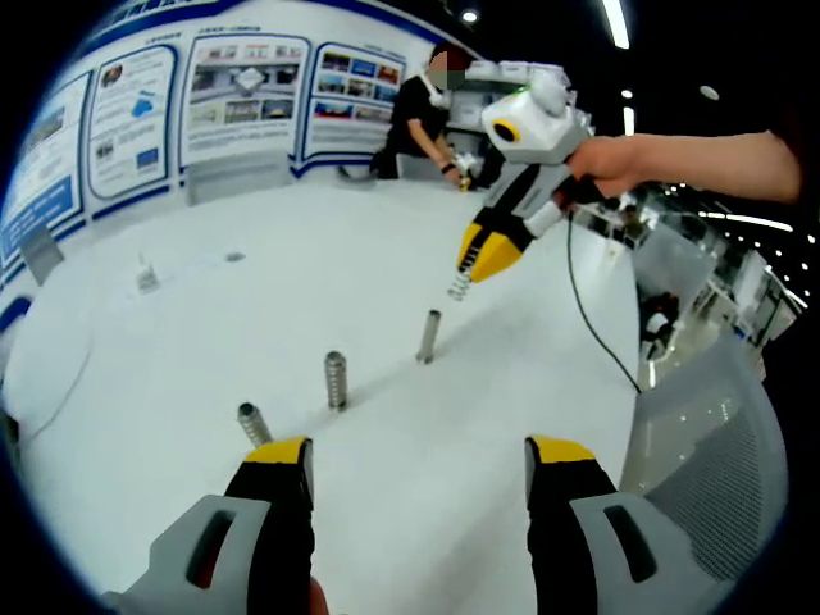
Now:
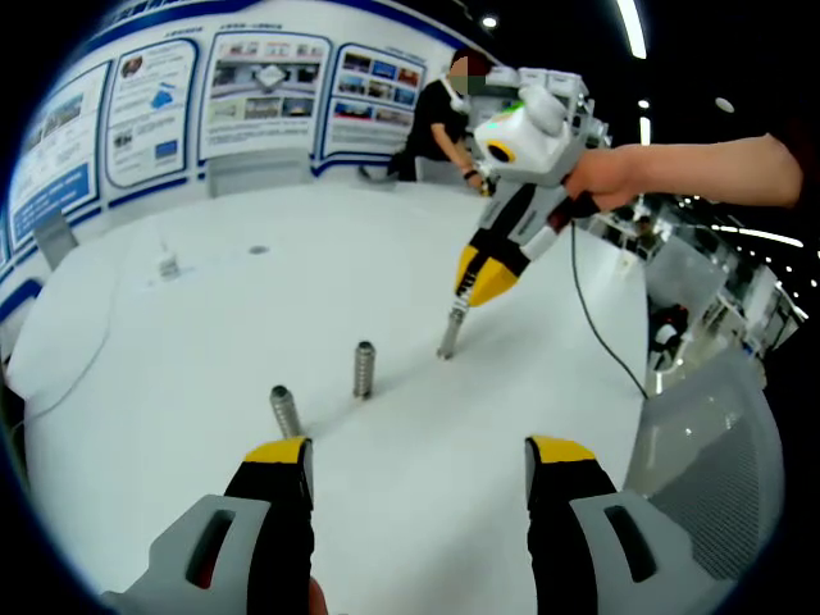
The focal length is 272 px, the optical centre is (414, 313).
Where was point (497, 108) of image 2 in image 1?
[479, 102]
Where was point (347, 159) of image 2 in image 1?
[328, 159]
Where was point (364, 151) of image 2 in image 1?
[345, 151]
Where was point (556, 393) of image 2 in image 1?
[546, 393]
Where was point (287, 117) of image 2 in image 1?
[267, 119]
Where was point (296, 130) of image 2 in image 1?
[276, 132]
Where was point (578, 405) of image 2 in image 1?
[569, 404]
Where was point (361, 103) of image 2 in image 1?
[342, 102]
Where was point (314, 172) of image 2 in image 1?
[295, 174]
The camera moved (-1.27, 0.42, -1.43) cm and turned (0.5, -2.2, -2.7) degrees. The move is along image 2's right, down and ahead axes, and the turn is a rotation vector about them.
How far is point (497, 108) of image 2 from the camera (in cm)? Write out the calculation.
Match in image 1: (479, 102)
Lens distortion: too large to triangulate
Depth by eye ≈ 274.0 cm
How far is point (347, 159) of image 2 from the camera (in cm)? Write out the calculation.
Match in image 1: (328, 159)
Lens distortion: too large to triangulate
Depth by eye ≈ 205.7 cm
